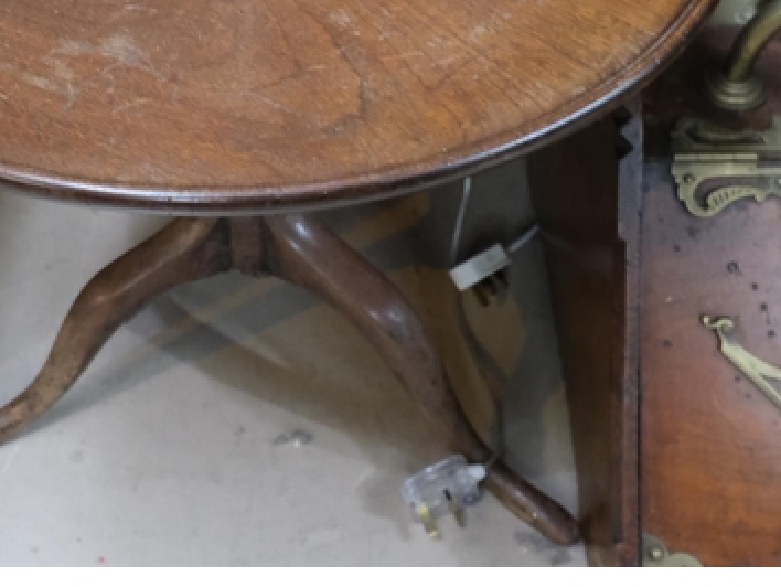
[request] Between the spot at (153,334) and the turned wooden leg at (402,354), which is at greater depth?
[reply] The spot at (153,334).
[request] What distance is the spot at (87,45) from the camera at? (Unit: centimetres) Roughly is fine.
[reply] About 101 centimeters.
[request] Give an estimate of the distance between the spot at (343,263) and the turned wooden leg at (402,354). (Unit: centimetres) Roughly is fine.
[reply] About 9 centimeters.
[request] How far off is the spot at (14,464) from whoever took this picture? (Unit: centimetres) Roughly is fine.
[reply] About 142 centimeters.
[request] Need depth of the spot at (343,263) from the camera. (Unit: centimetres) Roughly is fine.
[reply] About 128 centimeters.
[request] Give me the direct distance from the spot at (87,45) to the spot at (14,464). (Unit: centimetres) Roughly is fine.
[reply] About 56 centimeters.
